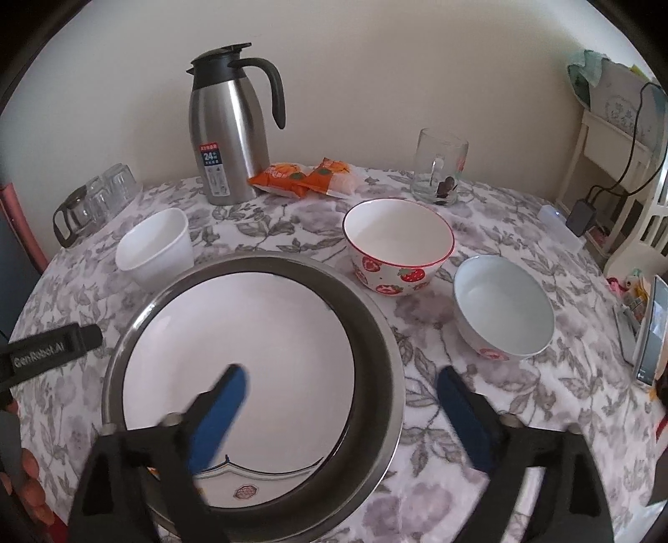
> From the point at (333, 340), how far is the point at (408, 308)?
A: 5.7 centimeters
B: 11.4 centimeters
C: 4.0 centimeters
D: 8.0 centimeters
B: 11.4 centimeters
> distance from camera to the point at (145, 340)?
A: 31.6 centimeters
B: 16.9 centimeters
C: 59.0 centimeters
B: 16.9 centimeters
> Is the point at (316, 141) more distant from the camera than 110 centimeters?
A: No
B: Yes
A: No
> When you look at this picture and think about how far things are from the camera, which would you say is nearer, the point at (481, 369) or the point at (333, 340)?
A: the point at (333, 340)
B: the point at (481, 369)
A: the point at (333, 340)
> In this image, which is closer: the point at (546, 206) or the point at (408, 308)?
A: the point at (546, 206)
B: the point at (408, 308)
B: the point at (408, 308)
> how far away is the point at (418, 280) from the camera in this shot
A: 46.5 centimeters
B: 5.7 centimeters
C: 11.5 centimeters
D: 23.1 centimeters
D: 23.1 centimeters
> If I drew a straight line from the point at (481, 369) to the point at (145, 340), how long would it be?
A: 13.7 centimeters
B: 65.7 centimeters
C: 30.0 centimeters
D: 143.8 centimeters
C: 30.0 centimeters
